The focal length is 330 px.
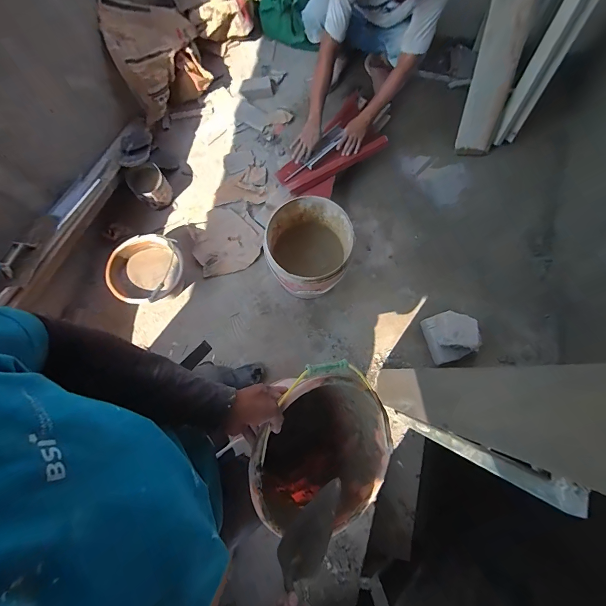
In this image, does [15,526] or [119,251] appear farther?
[119,251]

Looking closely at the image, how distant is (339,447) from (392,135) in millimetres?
1425

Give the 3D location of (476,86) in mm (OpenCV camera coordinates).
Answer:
(770, -958, 1482)

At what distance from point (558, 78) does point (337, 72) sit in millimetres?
1033

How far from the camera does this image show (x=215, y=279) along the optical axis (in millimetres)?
1484

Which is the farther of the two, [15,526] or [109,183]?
[109,183]

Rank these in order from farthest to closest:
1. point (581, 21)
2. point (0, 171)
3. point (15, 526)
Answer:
point (581, 21) → point (0, 171) → point (15, 526)

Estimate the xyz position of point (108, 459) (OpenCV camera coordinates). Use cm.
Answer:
(-15.3, 12.3, 26.2)

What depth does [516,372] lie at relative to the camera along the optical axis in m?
0.51

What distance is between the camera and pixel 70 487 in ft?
0.72

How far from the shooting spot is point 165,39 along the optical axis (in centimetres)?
133.7

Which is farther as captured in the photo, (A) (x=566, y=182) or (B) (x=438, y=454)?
(B) (x=438, y=454)

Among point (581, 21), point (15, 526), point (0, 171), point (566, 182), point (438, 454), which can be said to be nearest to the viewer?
point (15, 526)

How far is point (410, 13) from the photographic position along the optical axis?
125.8 cm

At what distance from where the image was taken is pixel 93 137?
1.41 metres

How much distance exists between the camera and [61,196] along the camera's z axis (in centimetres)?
124.9

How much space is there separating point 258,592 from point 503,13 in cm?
241.7

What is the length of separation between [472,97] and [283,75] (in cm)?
90.3

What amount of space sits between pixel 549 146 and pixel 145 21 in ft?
5.94

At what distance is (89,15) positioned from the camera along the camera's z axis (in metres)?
1.21

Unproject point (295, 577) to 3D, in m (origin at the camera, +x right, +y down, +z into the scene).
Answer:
(-0.011, 0.408, 0.497)

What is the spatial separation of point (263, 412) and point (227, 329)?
3.291 feet

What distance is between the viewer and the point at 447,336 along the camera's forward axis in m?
1.33
